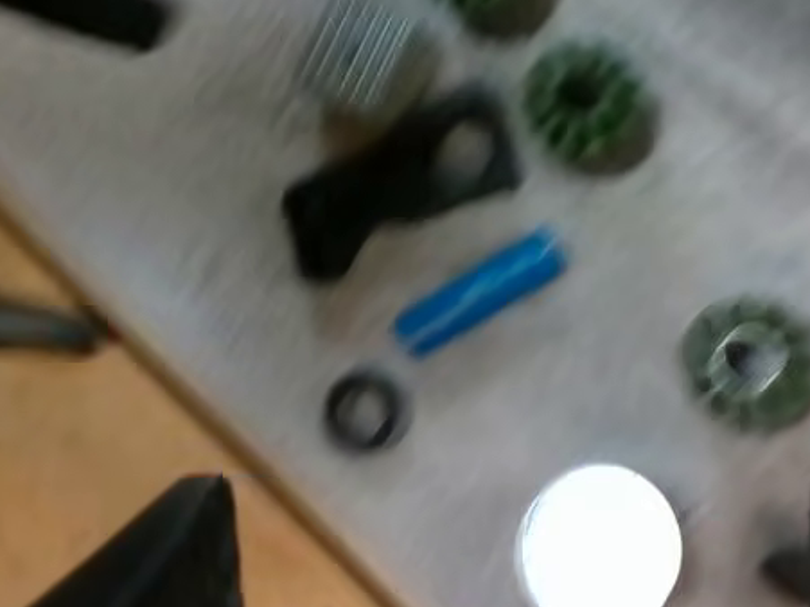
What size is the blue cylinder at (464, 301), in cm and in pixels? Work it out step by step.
Real size ≈ 6.6 cm
Edge pixels: (399, 340), (558, 246)
Apparent size = √((558 − 399)² + (340 − 246)²) = 185 px
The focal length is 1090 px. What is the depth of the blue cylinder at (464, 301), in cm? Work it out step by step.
Depth = focal length × real size ÷ apparent size = 1090 × 6.6 ÷ 185 = 38.9 cm
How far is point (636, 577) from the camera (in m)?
0.332
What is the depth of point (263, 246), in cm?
42.9
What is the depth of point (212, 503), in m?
0.104
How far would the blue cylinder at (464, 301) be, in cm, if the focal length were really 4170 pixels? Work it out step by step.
Depth = focal length × real size ÷ apparent size = 4170 × 6.6 ÷ 185 = 148.8 cm
